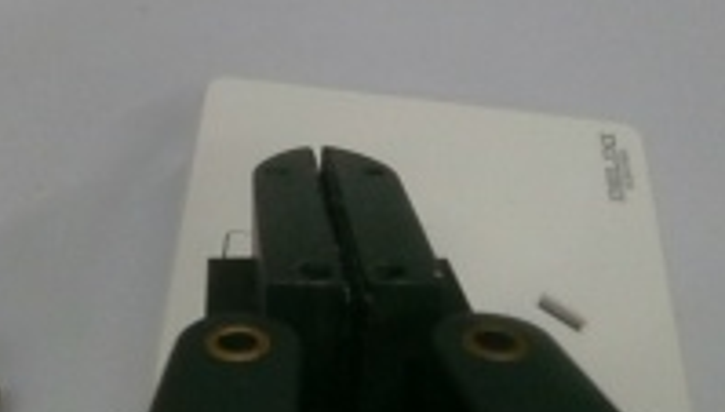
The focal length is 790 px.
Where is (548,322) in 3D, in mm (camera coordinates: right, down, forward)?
(30, 19, 137)

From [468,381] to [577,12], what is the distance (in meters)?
0.159

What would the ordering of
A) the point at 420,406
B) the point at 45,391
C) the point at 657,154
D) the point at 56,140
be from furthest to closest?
the point at 657,154 → the point at 56,140 → the point at 45,391 → the point at 420,406

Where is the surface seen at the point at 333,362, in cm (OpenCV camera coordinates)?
(-0.3, 1.6, 8.0)

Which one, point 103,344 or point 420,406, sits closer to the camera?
point 420,406

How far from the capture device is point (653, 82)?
0.201 meters

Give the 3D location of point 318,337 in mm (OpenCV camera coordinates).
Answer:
(-5, 13, 80)

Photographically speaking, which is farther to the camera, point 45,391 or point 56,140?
point 56,140

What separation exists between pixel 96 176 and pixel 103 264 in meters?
0.021

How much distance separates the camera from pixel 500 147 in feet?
0.501

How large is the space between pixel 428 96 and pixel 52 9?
9.3 cm

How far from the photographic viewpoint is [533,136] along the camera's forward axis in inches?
6.11

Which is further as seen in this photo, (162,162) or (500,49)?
(500,49)

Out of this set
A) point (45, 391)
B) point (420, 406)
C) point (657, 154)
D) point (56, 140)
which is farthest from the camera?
point (657, 154)

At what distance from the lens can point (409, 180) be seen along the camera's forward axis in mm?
146

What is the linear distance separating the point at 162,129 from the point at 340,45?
0.049 m

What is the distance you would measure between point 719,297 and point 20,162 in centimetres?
14.8

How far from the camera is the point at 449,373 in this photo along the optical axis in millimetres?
71

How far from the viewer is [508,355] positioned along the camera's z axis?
2.91 inches

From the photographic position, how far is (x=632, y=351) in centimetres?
13.7

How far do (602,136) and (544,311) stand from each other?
0.040 m

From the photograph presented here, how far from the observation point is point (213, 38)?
187mm

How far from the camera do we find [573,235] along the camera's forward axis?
0.146 metres
